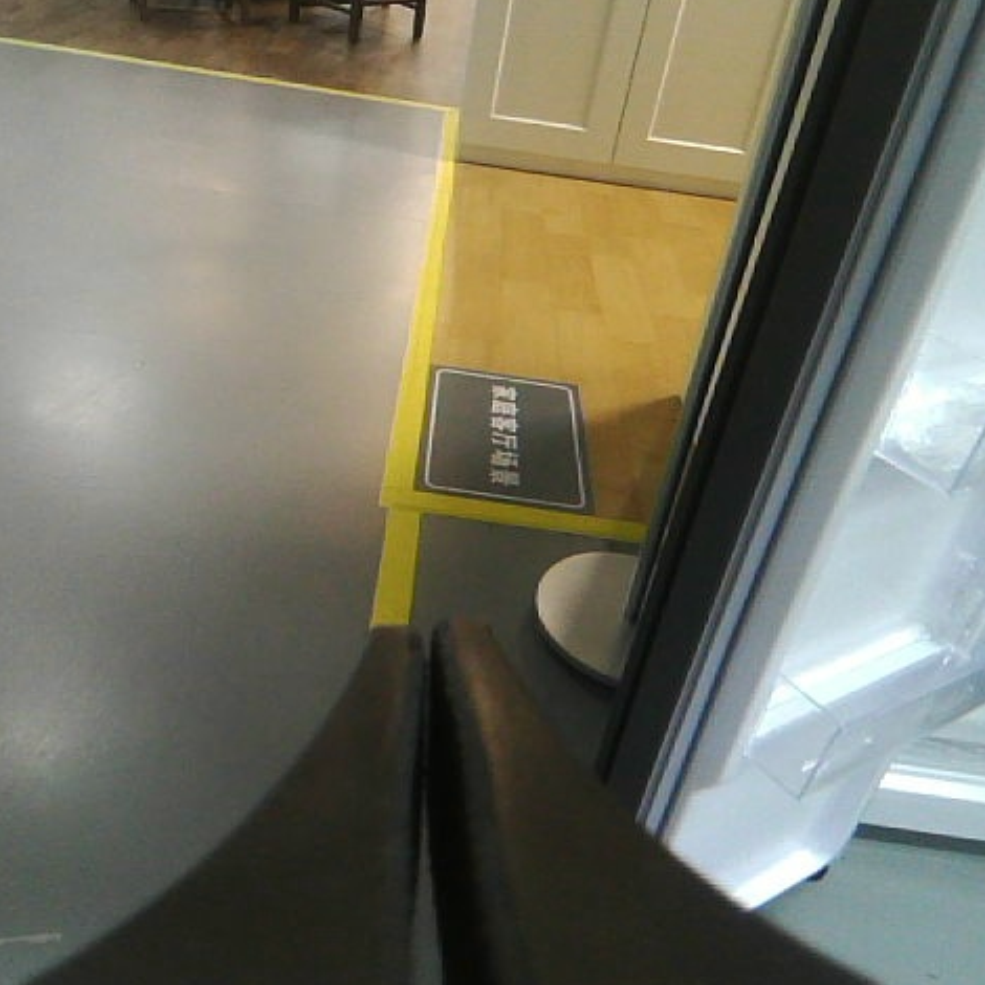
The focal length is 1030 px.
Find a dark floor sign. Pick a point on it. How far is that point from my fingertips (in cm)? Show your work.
Where the fingertips would meet: pixel (427, 703), depth: about 12.0 cm
Dark floor sign: pixel (501, 432), depth: about 191.9 cm
Ahead = object depth - fingertip depth = 191.9 - 12.0 = 179.9 cm
Right of the fingertips: about 14.3 cm
Down from the fingertips: about -5.4 cm
Total distance = sqrt(ahead^2 + right^2 + down^2) = sqrt(179.9^2 + 14.3^2 + (-5.4)^2) = 180.5 cm
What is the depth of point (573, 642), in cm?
140.9
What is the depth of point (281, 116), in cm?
346.0
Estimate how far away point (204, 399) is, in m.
1.896
